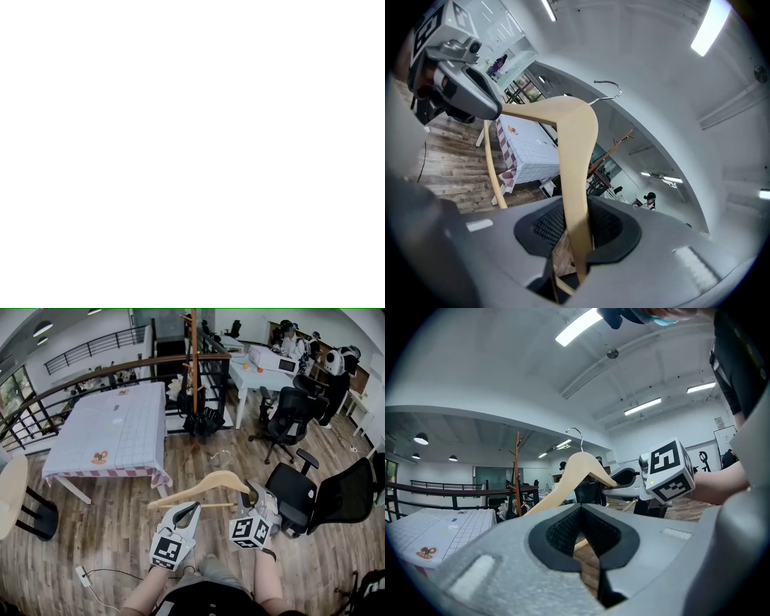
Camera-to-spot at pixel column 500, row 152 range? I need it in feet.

4.3 feet

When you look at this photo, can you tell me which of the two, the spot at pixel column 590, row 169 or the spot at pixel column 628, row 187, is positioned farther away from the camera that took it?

the spot at pixel column 628, row 187

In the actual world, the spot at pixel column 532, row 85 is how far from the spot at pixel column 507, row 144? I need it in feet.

24.2 feet

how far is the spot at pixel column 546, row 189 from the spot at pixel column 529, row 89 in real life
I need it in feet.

24.1 feet

